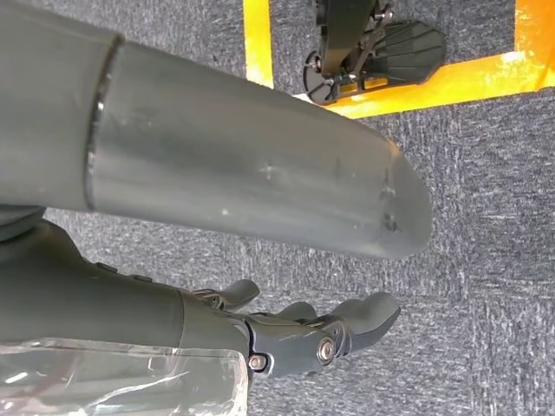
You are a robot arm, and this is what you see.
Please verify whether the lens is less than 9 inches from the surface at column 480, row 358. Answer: no
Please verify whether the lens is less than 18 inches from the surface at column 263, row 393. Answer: no
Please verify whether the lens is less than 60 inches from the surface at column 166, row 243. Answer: yes
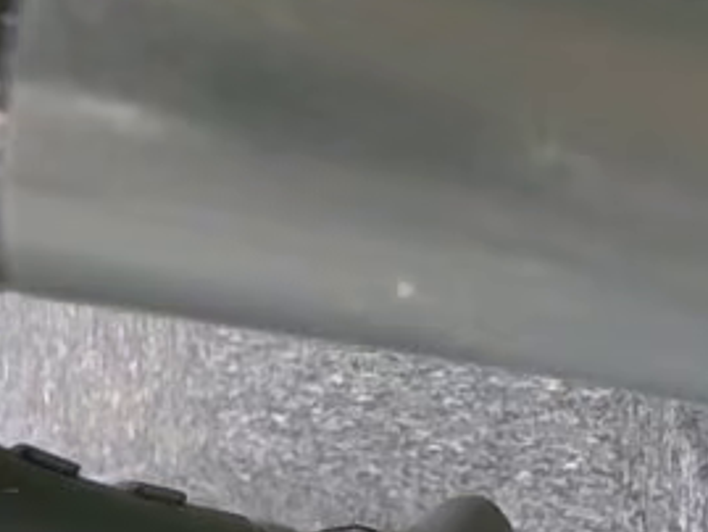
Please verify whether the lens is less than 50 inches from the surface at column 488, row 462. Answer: yes
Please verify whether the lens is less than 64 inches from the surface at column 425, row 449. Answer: yes
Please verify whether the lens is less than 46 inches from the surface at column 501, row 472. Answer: yes
